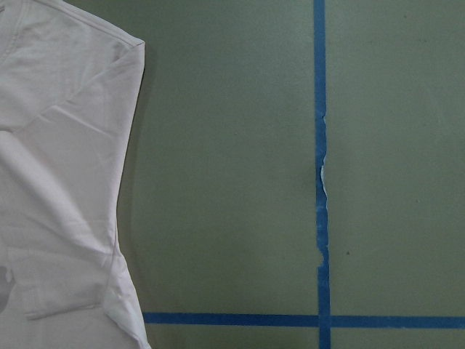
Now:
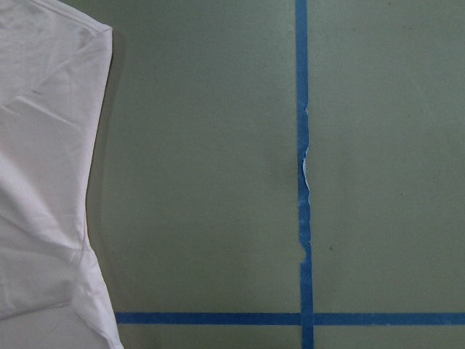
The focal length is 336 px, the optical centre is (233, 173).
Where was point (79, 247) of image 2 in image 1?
[110, 252]
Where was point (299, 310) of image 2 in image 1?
[317, 313]
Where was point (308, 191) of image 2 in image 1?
[326, 197]
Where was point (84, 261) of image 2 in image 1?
[115, 265]
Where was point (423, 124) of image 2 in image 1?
[439, 133]
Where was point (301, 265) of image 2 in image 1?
[319, 268]
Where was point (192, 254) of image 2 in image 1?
[214, 256]
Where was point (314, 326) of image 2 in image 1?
[332, 328]
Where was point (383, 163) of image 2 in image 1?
[399, 171]
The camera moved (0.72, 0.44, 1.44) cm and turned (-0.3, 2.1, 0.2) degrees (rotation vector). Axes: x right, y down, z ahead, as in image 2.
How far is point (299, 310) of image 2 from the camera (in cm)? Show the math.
Same point in image 1: (317, 313)
Lens distortion: small
With the camera's turn undone = (317, 313) rotated by (0.3, -2.1, -0.2) degrees = (304, 310)
Shift in x = 304 − 299 = 5 px, too small to triangulate
Estimated depth ≈ 27.6 cm
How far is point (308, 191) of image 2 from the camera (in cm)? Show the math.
Same point in image 1: (326, 197)
Lens distortion: small
With the camera's turn undone = (326, 197) rotated by (0.3, -2.1, -0.2) degrees = (313, 195)
Shift in x = 313 − 308 = 5 px, too small to triangulate
Estimated depth ≈ 28.3 cm
